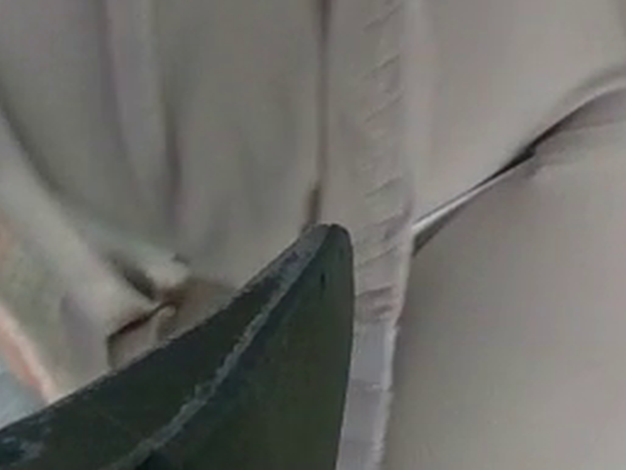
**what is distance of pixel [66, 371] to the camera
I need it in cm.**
24.9cm

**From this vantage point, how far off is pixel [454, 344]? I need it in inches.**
9.5in

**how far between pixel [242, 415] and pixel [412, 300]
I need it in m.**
0.155m

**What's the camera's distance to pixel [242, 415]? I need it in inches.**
3.6in

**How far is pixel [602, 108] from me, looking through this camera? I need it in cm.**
24.8cm

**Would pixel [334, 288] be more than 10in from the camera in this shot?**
no

